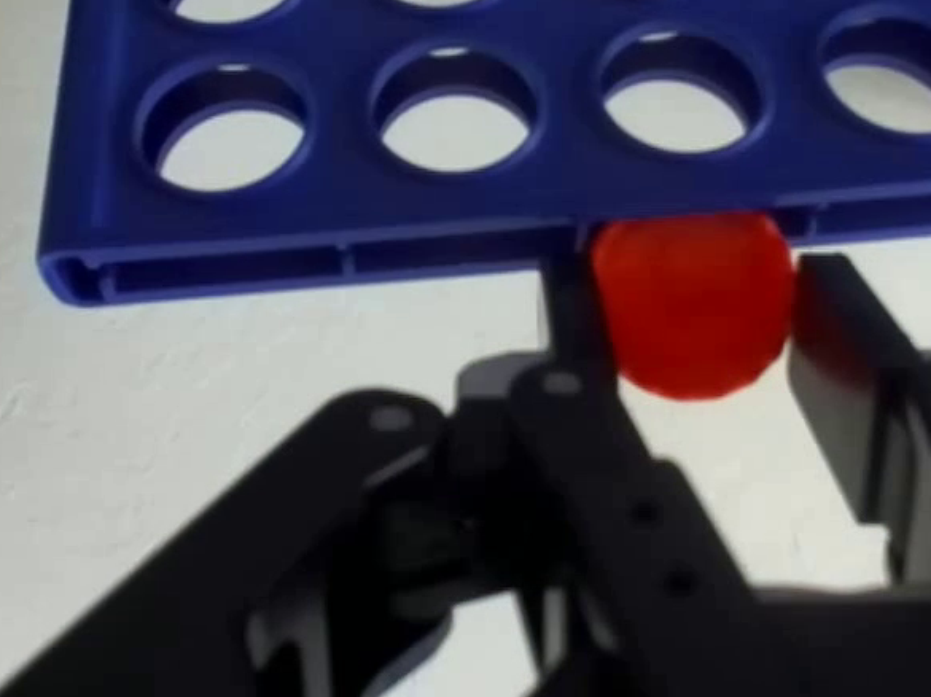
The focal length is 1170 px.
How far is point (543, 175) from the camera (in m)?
0.164
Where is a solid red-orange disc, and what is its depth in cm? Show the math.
Pixel: (694, 274)
Edge pixels: (689, 218), (701, 398)
Span in the image = √((701 - 689)² + (398 - 218)²) = 180 px
True span ≈ 2.5 cm
Distance = focal length × true span / span in the image = 1170 × 2.5 / 180 = 16.2 cm
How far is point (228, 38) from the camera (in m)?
0.174
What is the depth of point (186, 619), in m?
0.091
